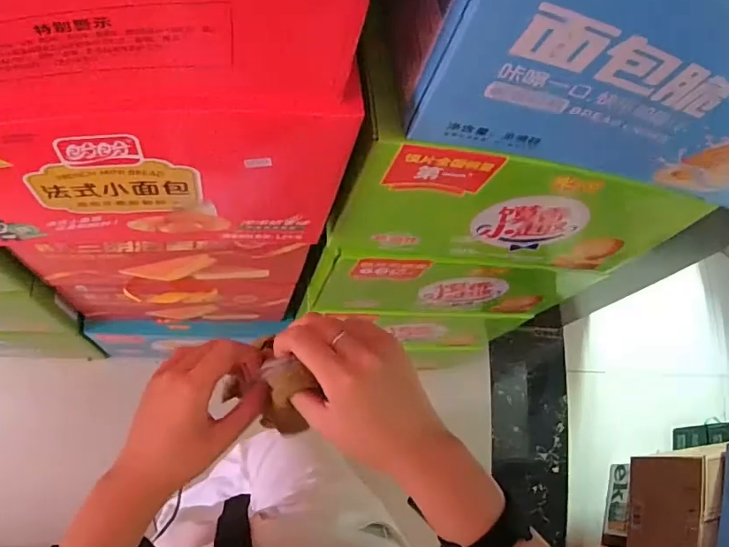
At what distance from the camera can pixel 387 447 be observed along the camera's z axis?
32.4 centimetres

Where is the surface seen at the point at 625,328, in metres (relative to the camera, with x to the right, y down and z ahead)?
(0.863, 0.141, 1.624)

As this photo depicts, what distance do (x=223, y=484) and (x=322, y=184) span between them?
60.2cm

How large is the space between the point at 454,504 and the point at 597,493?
53.22 inches

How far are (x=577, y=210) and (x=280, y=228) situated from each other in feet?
1.063

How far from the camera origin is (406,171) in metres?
0.482

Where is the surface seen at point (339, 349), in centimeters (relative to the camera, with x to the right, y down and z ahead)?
(-1.5, 4.5, 32.1)

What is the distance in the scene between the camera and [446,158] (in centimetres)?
46.2

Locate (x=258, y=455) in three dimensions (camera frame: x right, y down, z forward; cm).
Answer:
(-15.5, 27.6, 78.1)

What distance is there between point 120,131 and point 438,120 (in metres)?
0.239

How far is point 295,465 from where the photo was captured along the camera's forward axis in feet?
2.243

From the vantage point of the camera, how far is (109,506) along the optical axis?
292 mm

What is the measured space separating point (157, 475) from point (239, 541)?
12.7 cm

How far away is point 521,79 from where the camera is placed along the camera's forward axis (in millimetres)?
357

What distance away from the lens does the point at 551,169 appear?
0.483 meters

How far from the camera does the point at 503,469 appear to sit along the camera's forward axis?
137.6 cm

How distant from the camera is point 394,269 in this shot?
0.707 m
